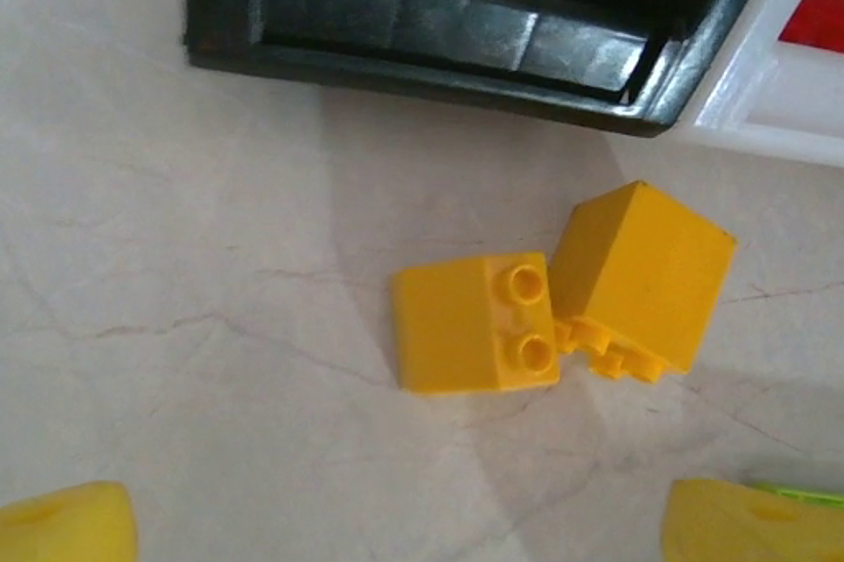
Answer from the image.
Sideways adjustment for the black bin seen at (418,32) (centimeters)?
Right: 0.5 cm
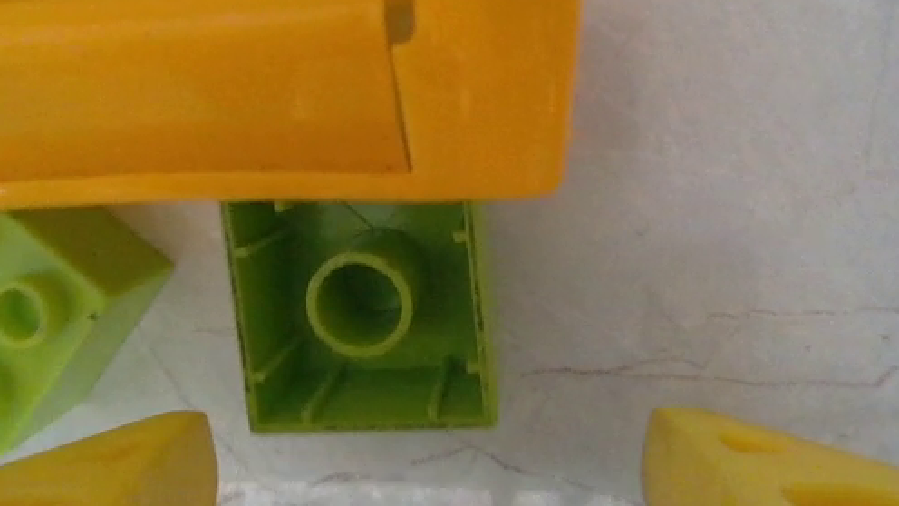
Sideways adjustment for the upturned brick seen at (365,314) (centimeters)?
Left: 0.8 cm
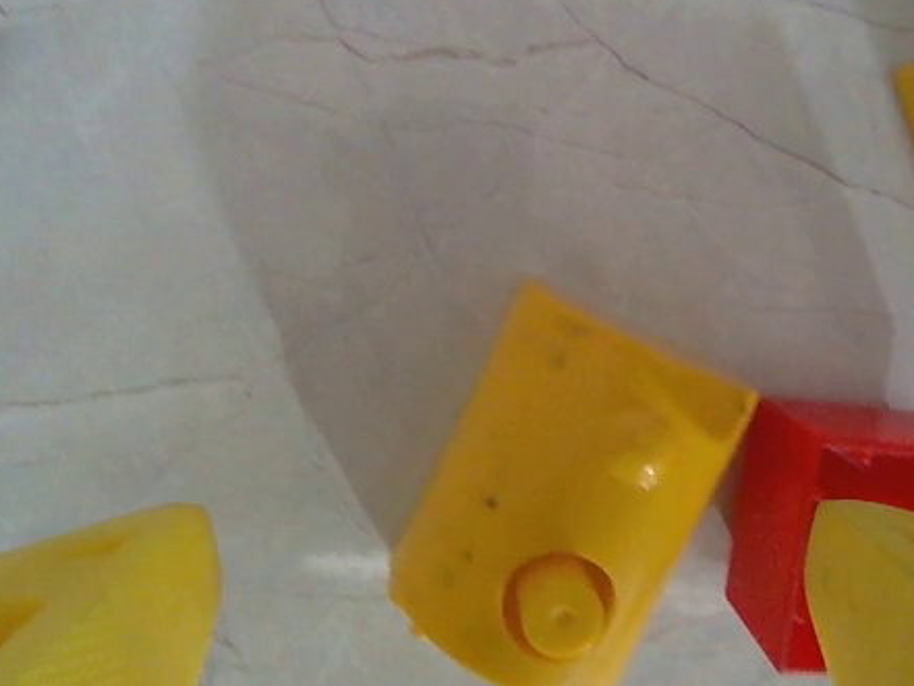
Sideways adjustment for the small yellow brick seen at (568,527) (centimeters)?
Right: 0.7 cm
